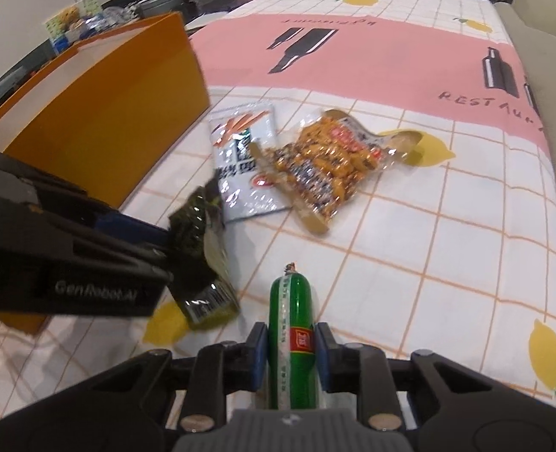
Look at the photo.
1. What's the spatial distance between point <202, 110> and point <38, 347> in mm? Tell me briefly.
273 millimetres
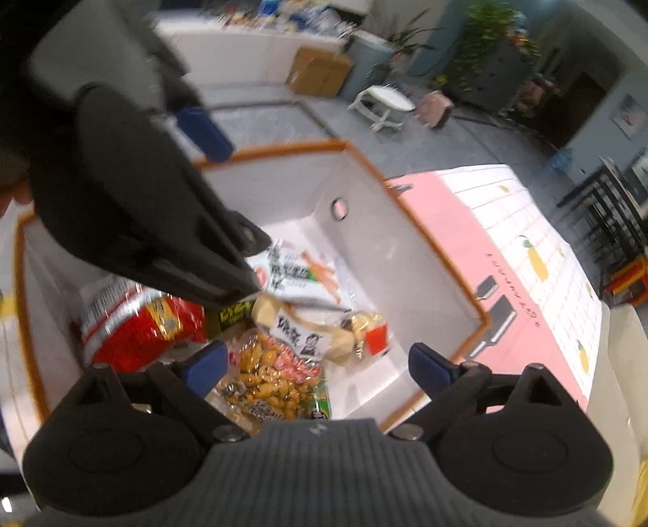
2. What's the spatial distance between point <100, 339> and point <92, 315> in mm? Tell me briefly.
22 millimetres
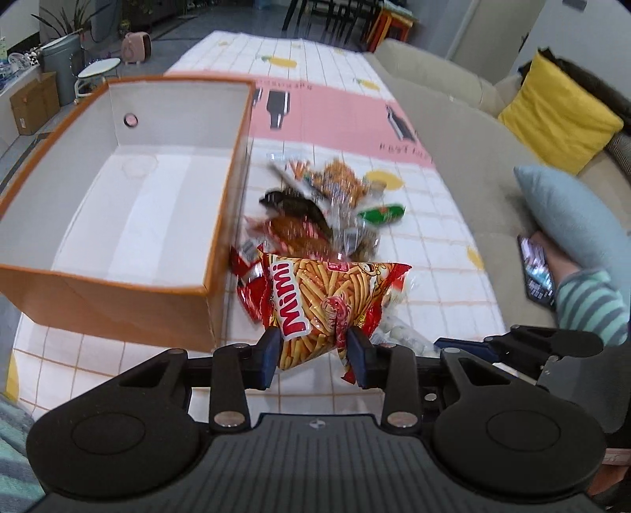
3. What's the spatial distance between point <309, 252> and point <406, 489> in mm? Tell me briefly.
237 millimetres
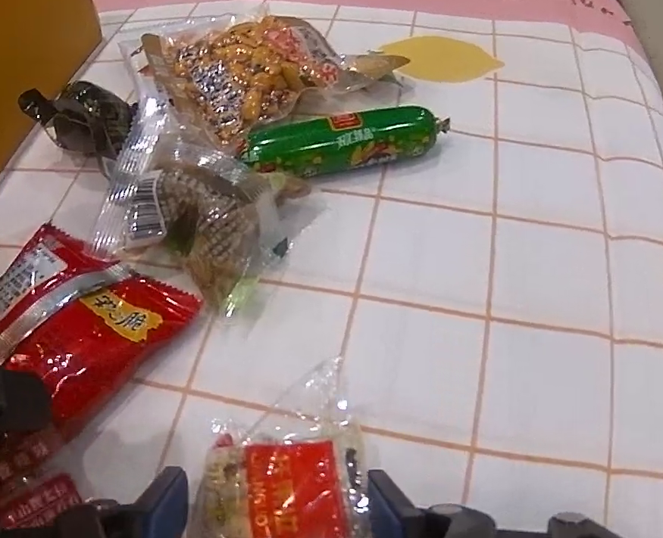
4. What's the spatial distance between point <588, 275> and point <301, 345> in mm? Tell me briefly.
112 millimetres
